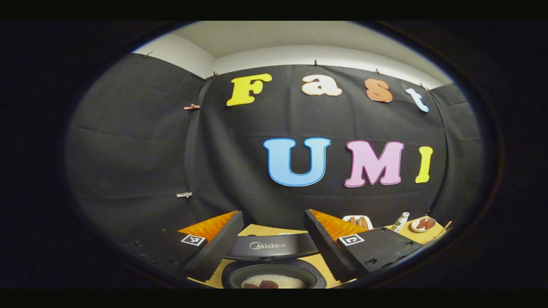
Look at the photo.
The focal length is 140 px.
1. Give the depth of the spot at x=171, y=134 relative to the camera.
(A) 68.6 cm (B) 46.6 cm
A
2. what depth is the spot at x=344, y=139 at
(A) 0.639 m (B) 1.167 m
A
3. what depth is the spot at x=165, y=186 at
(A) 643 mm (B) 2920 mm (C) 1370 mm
A
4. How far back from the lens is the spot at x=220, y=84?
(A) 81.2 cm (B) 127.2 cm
A
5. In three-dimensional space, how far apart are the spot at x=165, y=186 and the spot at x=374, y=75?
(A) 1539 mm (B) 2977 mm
A
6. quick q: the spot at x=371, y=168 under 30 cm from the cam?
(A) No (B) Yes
A
